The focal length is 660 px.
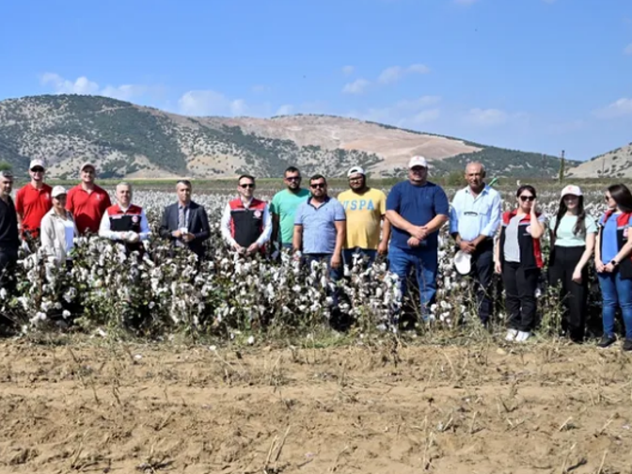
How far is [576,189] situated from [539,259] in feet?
2.69

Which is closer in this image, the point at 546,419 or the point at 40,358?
the point at 546,419

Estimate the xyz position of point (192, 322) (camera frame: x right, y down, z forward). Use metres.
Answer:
(-1.30, 0.89, 6.95)

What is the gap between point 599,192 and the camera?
103ft

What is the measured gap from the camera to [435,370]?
19.5ft

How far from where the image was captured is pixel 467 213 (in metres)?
7.09

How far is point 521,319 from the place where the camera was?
7060mm

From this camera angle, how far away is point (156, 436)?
15.0 ft

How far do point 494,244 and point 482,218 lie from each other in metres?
0.47

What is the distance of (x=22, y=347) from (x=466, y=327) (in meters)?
4.57

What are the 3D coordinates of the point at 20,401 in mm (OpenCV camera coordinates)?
(-2313, 1284, 5174)

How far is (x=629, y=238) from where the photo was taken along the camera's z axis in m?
6.52

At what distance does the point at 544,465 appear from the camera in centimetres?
427

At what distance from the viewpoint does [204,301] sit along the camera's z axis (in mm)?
6964

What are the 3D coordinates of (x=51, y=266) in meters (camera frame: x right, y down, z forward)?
(-2.77, 0.31, 6.93)

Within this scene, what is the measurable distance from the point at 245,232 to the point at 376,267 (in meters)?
1.62

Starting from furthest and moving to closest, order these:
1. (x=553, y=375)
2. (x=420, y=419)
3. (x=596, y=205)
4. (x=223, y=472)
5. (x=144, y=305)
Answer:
(x=596, y=205), (x=144, y=305), (x=553, y=375), (x=420, y=419), (x=223, y=472)

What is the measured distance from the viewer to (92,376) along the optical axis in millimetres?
5777

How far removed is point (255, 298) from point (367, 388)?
182 centimetres

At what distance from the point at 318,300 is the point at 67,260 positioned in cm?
285

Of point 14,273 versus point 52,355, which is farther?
point 14,273

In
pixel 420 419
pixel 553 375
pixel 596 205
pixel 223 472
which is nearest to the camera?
pixel 223 472

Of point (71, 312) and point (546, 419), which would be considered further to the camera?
point (71, 312)
